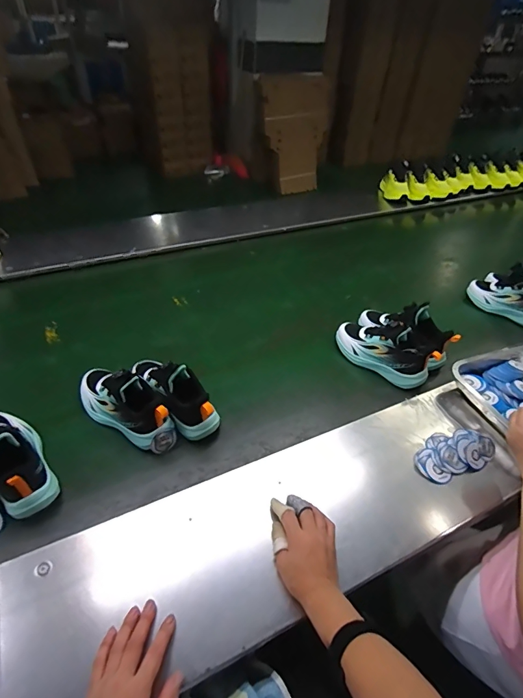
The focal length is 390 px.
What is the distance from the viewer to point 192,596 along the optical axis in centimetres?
49.0

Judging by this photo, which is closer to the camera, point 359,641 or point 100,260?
point 359,641

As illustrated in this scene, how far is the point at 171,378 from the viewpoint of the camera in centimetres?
66.1

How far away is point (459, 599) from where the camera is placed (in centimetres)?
57.2

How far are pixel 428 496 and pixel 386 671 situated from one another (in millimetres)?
318

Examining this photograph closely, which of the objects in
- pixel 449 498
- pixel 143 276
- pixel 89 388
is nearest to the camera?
pixel 449 498

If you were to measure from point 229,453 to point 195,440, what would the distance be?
65 millimetres

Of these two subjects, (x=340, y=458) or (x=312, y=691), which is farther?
(x=340, y=458)

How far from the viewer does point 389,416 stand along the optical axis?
2.352 ft

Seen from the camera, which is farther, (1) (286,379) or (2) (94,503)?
(1) (286,379)

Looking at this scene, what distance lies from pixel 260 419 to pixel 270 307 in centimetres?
34.2

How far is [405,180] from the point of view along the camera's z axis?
1.471m

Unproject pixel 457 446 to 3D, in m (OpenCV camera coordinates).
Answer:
(0.334, 0.168, 0.650)

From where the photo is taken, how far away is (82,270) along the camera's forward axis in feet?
3.544

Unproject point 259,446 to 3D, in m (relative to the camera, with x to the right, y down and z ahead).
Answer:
(-0.004, 0.181, 0.705)

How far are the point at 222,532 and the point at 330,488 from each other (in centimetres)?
18.5

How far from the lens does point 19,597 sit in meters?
0.476

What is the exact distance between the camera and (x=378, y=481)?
0.628 meters

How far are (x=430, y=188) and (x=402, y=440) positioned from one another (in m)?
1.166

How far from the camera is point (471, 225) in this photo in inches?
62.44

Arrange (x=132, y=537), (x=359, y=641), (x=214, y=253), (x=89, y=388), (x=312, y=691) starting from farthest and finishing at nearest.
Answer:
(x=214, y=253), (x=89, y=388), (x=132, y=537), (x=312, y=691), (x=359, y=641)

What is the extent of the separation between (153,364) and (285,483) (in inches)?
13.68

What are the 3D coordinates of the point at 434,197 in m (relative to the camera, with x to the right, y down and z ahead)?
(0.645, -0.559, 1.483)
